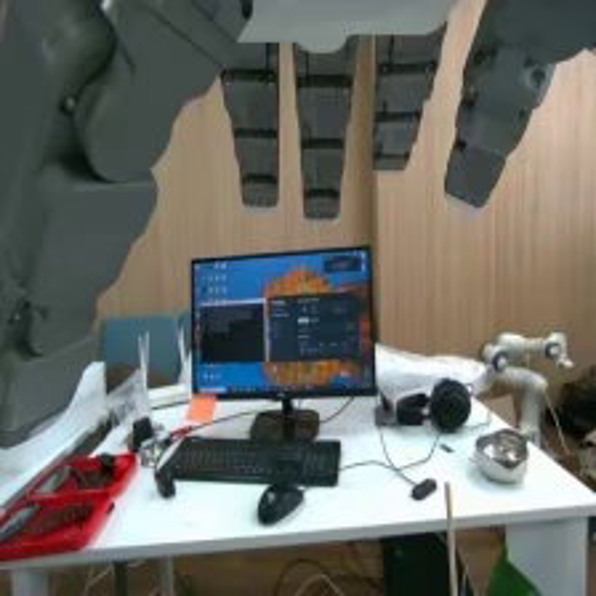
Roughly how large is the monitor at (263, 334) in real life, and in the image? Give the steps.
Actual size ≈ 54.2 cm
Endpoints: (193, 337), (374, 330)
Size in the image = √((374 − 193)² + (337 − 330)²) = 181 px
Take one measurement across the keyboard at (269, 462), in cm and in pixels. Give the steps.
Actual size ≈ 43.5 cm
Endpoints: (171, 458), (339, 465)
Size in the image = √((339 − 171)² + (465 − 458)²) = 168 px
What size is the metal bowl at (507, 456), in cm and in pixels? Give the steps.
Actual size ≈ 10.8 cm
Endpoints: (477, 456), (528, 456)
Size in the image = 528 − 477 = 51 px
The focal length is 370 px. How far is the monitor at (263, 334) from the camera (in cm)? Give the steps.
Depth = focal length × actual size / size in the image = 370 × 54.2 / 181 = 110.8 cm
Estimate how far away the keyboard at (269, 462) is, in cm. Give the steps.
Depth = focal length × actual size / size in the image = 370 × 43.5 / 168 = 95.8 cm
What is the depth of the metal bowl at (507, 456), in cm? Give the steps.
Depth = focal length × actual size / size in the image = 370 × 10.8 / 51 = 78.4 cm
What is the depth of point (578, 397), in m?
2.650
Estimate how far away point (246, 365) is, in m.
1.089
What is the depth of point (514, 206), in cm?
273.0
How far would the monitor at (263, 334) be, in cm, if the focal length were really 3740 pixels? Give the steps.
Depth = focal length × actual size / size in the image = 3740 × 54.2 / 181 = 1119.9 cm
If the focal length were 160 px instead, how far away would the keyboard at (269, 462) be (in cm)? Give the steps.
Depth = focal length × actual size / size in the image = 160 × 43.5 / 168 = 41.4 cm
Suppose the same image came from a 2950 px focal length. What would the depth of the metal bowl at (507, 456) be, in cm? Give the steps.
Depth = focal length × actual size / size in the image = 2950 × 10.8 / 51 = 624.7 cm
